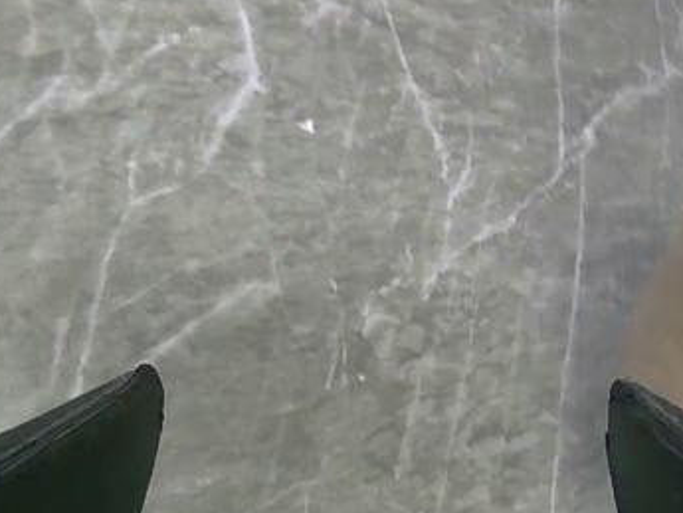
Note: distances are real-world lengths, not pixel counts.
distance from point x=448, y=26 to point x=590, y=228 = 7.1 in
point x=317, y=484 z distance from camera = 16.0 in
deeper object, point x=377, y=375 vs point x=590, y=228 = Point x=590, y=228
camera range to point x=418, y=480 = 16.9 in
